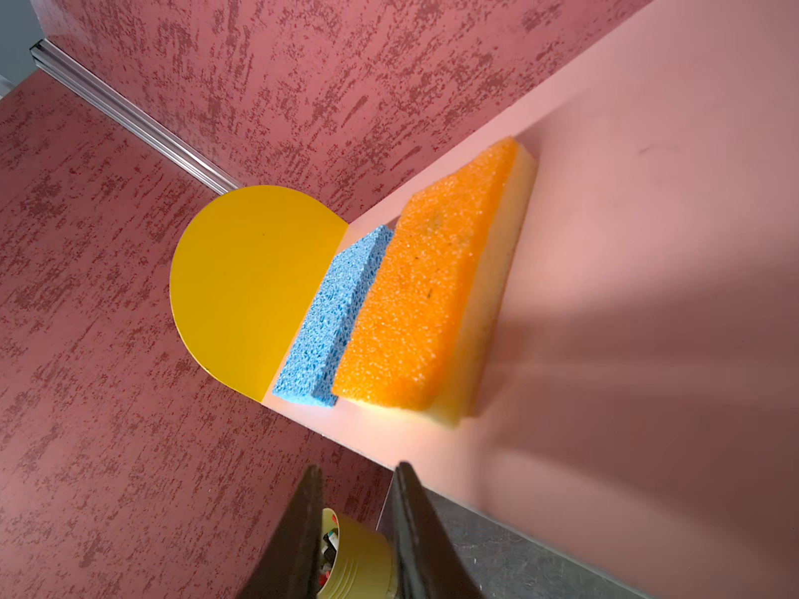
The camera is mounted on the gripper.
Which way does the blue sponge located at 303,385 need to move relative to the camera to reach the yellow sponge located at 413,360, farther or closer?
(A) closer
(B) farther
(A) closer
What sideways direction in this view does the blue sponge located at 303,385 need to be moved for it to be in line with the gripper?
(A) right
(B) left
(A) right
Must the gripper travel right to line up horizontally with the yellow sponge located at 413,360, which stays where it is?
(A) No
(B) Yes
(B) Yes
